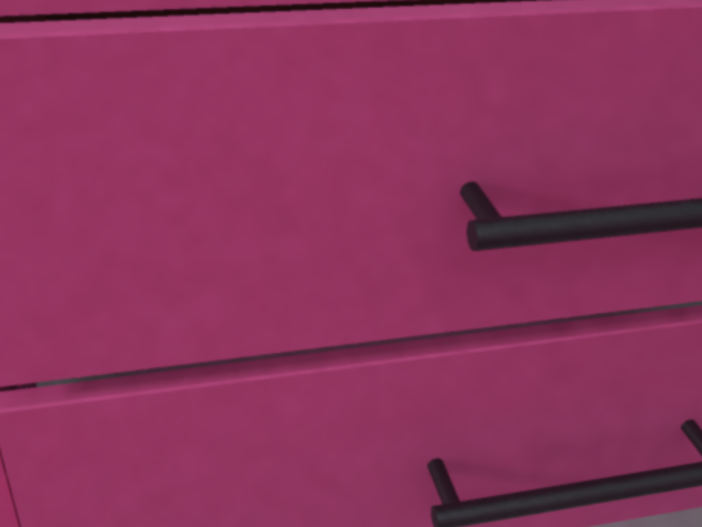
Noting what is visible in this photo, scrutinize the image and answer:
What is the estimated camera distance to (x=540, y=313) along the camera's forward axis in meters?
0.368

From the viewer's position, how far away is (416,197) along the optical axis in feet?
1.050

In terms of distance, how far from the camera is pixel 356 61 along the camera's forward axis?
11.20 inches

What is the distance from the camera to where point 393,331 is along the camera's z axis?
1.162 feet

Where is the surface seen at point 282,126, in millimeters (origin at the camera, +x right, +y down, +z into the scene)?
(-23, -46, 292)

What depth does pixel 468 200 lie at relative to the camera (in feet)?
1.036

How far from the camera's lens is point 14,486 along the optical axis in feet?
1.161

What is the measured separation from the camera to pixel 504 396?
0.391 metres

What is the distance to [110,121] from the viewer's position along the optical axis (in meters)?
0.277

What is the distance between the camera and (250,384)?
352 mm
